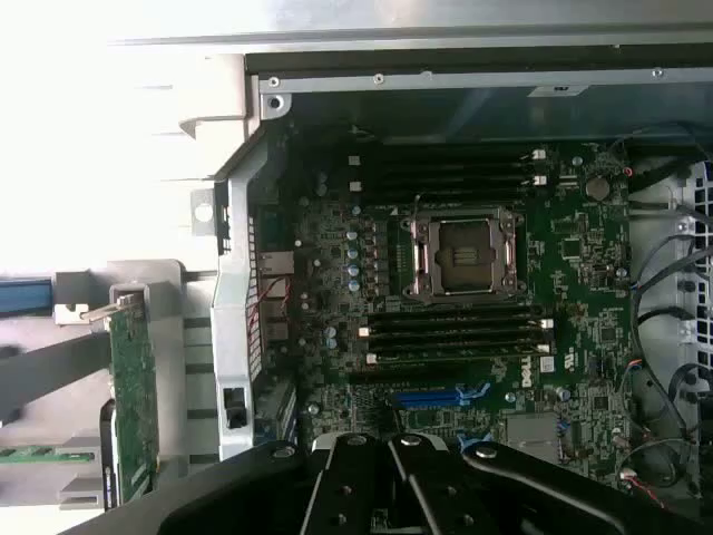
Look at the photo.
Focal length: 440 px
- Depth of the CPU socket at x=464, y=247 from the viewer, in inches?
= 14.2
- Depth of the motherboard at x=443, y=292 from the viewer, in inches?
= 14.1
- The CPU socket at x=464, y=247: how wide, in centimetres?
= 8.4
